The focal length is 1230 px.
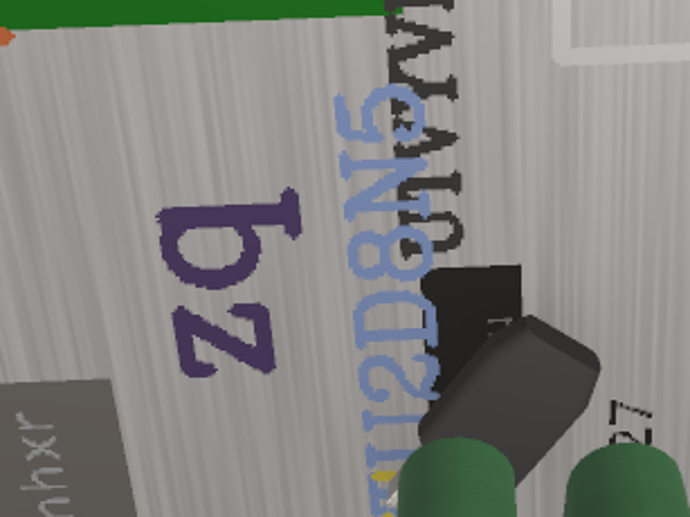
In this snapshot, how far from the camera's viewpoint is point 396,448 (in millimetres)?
189

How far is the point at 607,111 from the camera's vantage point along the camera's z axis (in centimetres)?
15.9

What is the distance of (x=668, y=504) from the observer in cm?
8.9

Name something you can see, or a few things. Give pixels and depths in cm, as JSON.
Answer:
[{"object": "plug", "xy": [515, 394], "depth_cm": 17.4}]

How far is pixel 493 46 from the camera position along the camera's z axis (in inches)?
6.13

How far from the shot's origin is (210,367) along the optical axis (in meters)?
0.184

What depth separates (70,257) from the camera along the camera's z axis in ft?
0.576

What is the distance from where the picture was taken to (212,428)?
7.45 inches
